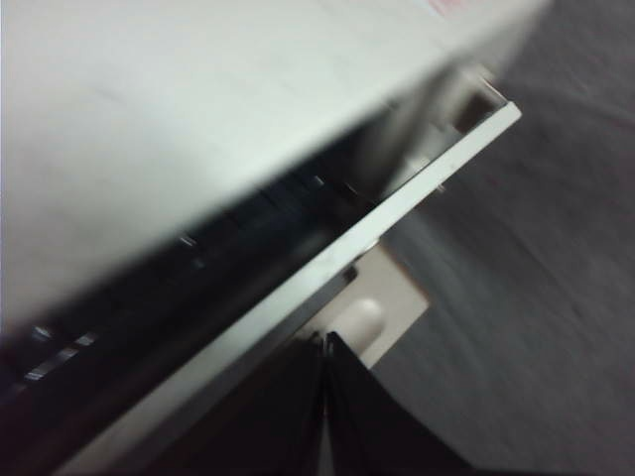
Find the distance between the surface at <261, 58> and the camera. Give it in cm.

Approx. 14.8 centimetres.

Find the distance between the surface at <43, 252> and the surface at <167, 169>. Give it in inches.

Approx. 1.4 inches.

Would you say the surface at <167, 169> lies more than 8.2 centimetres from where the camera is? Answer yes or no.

Yes.

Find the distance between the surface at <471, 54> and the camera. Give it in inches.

Approx. 7.4 inches.

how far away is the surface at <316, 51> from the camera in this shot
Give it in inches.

Approx. 6.1 inches.

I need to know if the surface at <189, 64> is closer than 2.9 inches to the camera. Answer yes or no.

No.

